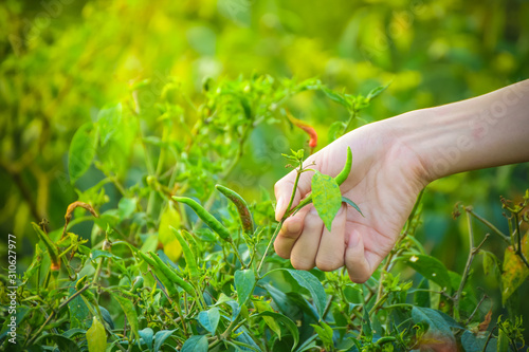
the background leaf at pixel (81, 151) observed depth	59 cm.
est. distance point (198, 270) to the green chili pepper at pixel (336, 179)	11 cm.
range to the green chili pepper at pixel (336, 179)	49 cm.
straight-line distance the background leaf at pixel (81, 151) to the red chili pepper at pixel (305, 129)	18 cm.
